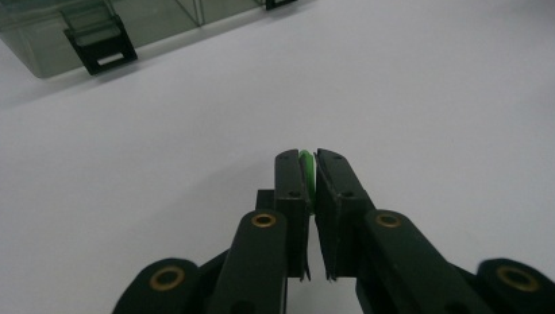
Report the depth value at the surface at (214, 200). It's about 0.133 meters away.
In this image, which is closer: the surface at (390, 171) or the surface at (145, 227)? The surface at (145, 227) is closest.
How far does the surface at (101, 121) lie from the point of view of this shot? That's 0.149 meters.
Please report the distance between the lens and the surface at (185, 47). Close to 0.182 meters.
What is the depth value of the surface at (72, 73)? Maybe 0.164 meters.
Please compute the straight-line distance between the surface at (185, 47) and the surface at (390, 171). Around 0.141 meters.
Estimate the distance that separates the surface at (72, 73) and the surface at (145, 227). That's roughly 0.105 meters.
